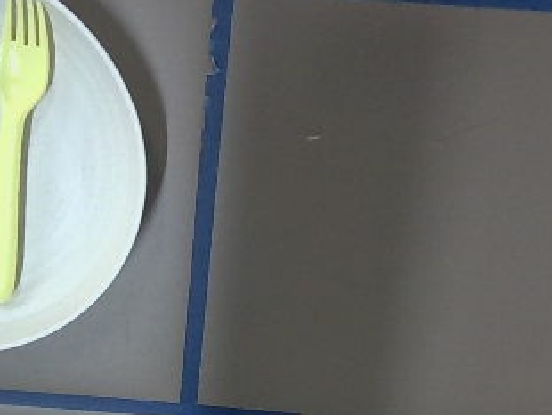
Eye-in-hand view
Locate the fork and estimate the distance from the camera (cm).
[6, 146], 40 cm
